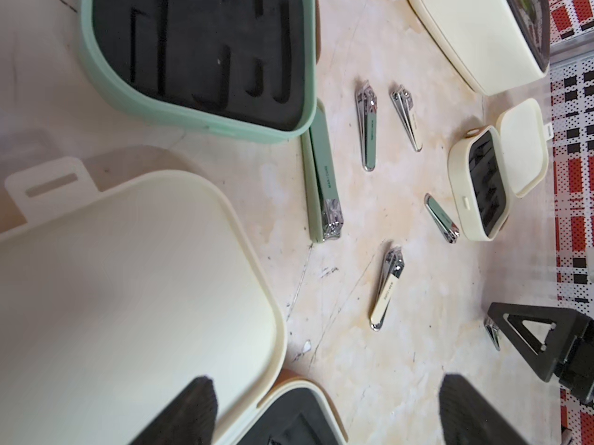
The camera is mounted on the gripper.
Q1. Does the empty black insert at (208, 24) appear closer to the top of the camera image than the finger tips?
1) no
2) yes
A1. 2

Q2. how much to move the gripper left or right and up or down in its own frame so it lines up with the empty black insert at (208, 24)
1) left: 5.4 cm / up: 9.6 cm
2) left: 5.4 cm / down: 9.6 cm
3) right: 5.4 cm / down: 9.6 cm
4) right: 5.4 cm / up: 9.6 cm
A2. 1

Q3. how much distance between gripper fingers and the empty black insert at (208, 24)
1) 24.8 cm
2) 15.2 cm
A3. 2

